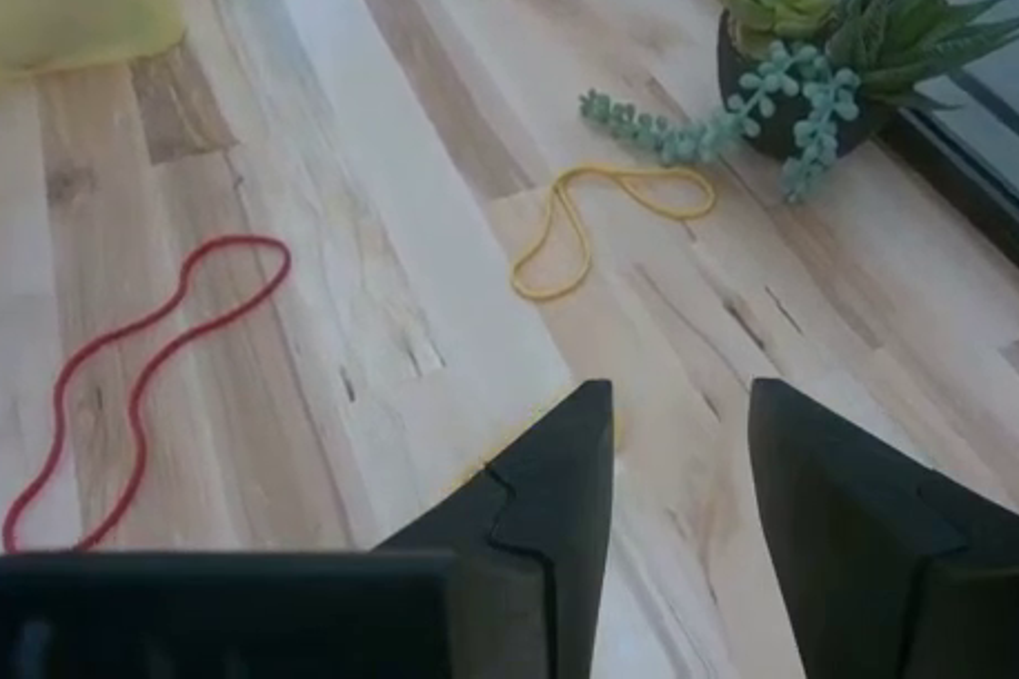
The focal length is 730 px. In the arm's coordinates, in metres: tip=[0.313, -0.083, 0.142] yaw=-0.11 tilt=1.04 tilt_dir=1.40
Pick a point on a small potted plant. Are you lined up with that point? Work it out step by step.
Small potted plant: at (830, 47)
Going straight down, the gripper lands at: (594, 649)
Offset right in the image ~ 0.095 m
Offset up in the image ~ 0.233 m
Image right, in the arm's axes = (cos(yaw), sin(yaw)) = (cos(-0.11), sin(-0.11)) = (0.994, -0.110)
Image up, in the arm's axes = (-sin(yaw), cos(yaw)) = (0.110, 0.994)
Move = offset right * image right + offset up * image up = 0.095 * (0.994, -0.110) + 0.233 * (0.110, 0.994) = (0.120, 0.221) m
New position = tip + move = (0.313, -0.083) + (0.120, 0.221) = (0.433, 0.138) m
Distance to move = sqrt(0.120**2 + 0.221**2) = 0.251 m
Lined up (within 0.02 m)? 0.251 >= 0.02, so no
